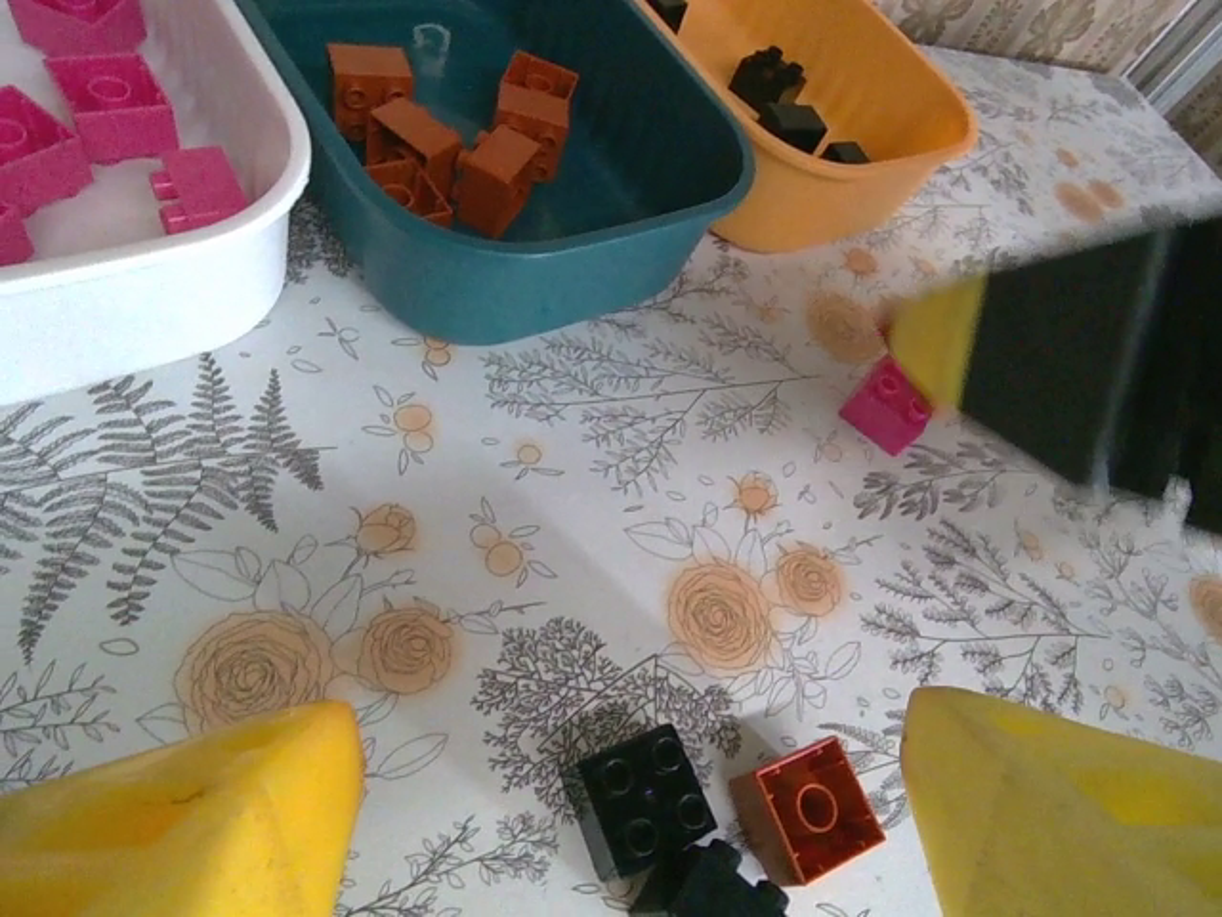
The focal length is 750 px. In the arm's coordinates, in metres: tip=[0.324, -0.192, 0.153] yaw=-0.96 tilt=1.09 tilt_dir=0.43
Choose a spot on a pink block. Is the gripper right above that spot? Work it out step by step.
Pink block: at (121, 109)
Going straight down, the gripper lands at: (472, 861)
Offset right in the picture ≈ -0.153 m
Offset up in the picture ≈ 0.227 m
Picture right, in the arm's axes = (cos(yaw), sin(yaw)) = (cos(-0.96), sin(-0.96)) = (0.574, -0.819)
Picture up, in the arm's axes = (-sin(yaw), cos(yaw)) = (0.819, 0.574)
Move = offset right × picture right + offset up × picture up = -0.153 × (0.574, -0.819) + 0.227 × (0.819, 0.574) = (0.098, 0.256) m
Target = tip + move = (0.324, -0.192) + (0.098, 0.256) = (0.422, 0.064) m
Length of the move = √(0.098² + 0.256²) = 0.274 m
Lined up (within 0.02 m)? 0.274 ≥ 0.02, so no
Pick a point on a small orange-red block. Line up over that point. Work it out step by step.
Small orange-red block: at (808, 820)
Going straight down, the gripper lands at: (472, 861)
Offset right in the picture ≈ 0.096 m
Offset up in the picture ≈ 0.012 m
Picture right, in the arm's axes = (cos(yaw), sin(yaw)) = (cos(-0.96), sin(-0.96)) = (0.574, -0.819)
Picture up, in the arm's axes = (-sin(yaw), cos(yaw)) = (0.819, 0.574)
Move = offset right × picture right + offset up × picture up = 0.096 × (0.574, -0.819) + 0.012 × (0.819, 0.574) = (0.065, -0.072) m
Target = tip + move = (0.324, -0.192) + (0.065, -0.072) = (0.389, -0.264) m
Length of the move = √(0.065² + (-0.072)²) = 0.097 m
Lined up before the move (within 0.02 m)? 0.097 ≥ 0.02, so no
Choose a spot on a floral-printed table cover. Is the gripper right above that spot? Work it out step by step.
Floral-printed table cover: at (558, 543)
Going straight down, the gripper lands at: (472, 861)
Offset right in the picture ≈ 0.020 m
Offset up in the picture ≈ 0.098 m
Picture right, in the arm's axes = (cos(yaw), sin(yaw)) = (cos(-0.96), sin(-0.96)) = (0.574, -0.819)
Picture up, in the arm's axes = (-sin(yaw), cos(yaw)) = (0.819, 0.574)
Move = offset right × picture right + offset up × picture up = 0.020 × (0.574, -0.819) + 0.098 × (0.819, 0.574) = (0.092, 0.040) m
Target = tip + move = (0.324, -0.192) + (0.092, 0.040) = (0.416, -0.152) m
Length of the move = √(0.092² + 0.040²) = 0.100 m
Lined up (within 0.02 m)? 0.100 ≥ 0.02, so no
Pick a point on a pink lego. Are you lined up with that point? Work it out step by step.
Pink lego: at (884, 409)
Going straight down, the gripper lands at: (472, 861)
Offset right in the picture ≈ 0.154 m
Offset up in the picture ≈ 0.172 m
Picture right, in the arm's axes = (cos(yaw), sin(yaw)) = (cos(-0.96), sin(-0.96)) = (0.574, -0.819)
Picture up, in the arm's axes = (-sin(yaw), cos(yaw)) = (0.819, 0.574)
Move = offset right × picture right + offset up × picture up = 0.154 × (0.574, -0.819) + 0.172 × (0.819, 0.574) = (0.229, -0.027) m
Target = tip + move = (0.324, -0.192) + (0.229, -0.027) = (0.553, -0.219) m
Length of the move = √(0.229² + (-0.027)²) = 0.231 m
Lined up (within 0.02 m)? 0.231 ≥ 0.02, so no
